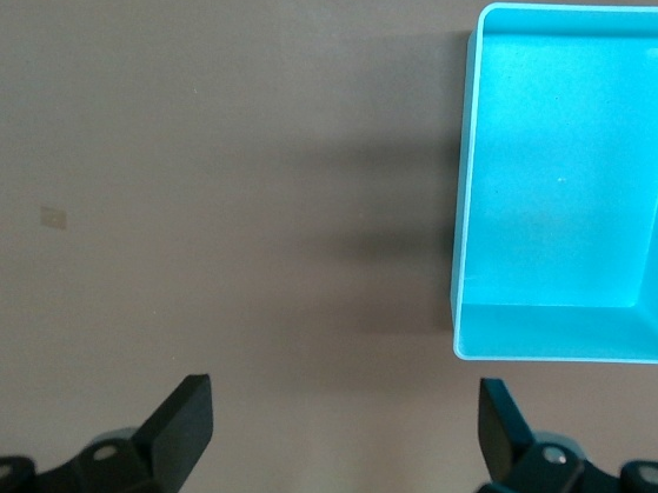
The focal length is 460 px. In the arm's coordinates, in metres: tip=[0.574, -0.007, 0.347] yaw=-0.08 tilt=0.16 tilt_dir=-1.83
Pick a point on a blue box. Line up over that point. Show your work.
Blue box: pixel (607, 115)
Spot straight below the gripper: (375, 194)
Offset right in the image ~ 0.243 m
Offset up in the image ~ 0.083 m
Image right, in the arm's axes = (cos(yaw), sin(yaw)) = (cos(-0.08), sin(-0.08)) = (0.997, -0.080)
Image up, in the arm's axes = (-sin(yaw), cos(yaw)) = (0.080, 0.997)
Move = offset right * image right + offset up * image up = 0.243 * (0.997, -0.080) + 0.083 * (0.080, 0.997) = (0.249, 0.063) m
New position = tip + move = (0.574, -0.007) + (0.249, 0.063) = (0.823, 0.056) m
Distance to move = sqrt(0.249**2 + 0.063**2) = 0.257 m
Lined up already (within 0.02 m)? 0.257 >= 0.02, so no
